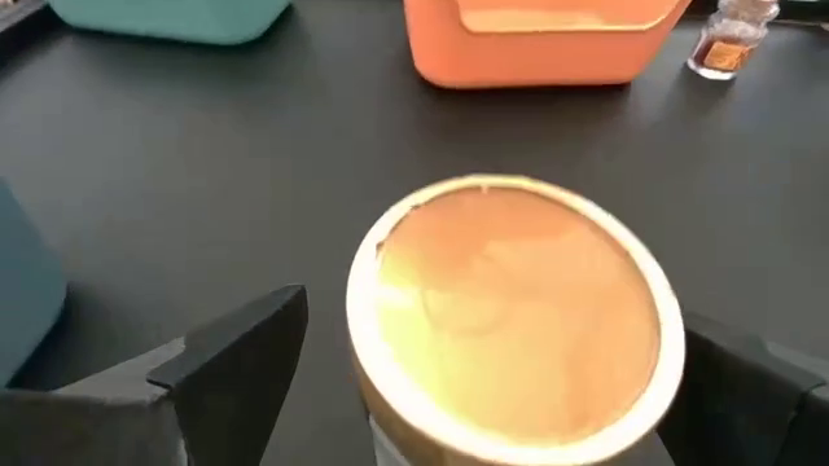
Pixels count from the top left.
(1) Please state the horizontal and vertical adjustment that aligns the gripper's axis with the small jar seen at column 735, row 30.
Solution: 22.7 cm to the right, then 9.5 cm up
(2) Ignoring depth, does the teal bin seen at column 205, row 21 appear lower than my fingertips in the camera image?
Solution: no
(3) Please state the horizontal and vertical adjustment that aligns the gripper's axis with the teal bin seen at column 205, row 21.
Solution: 17.5 cm to the left, then 10.3 cm up
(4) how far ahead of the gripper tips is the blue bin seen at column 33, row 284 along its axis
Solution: 4.9 cm
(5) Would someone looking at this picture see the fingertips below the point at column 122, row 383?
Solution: no
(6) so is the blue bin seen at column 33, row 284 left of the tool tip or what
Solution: yes
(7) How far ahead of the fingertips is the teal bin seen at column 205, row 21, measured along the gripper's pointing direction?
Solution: 26.1 cm
